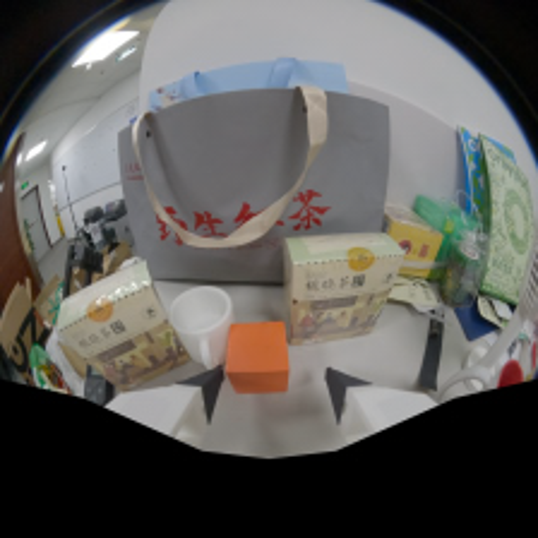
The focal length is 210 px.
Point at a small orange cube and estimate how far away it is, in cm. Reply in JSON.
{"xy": [255, 356], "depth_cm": 15.3}
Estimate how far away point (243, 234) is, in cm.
17.7
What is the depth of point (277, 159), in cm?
15.4
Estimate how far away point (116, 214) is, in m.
2.226
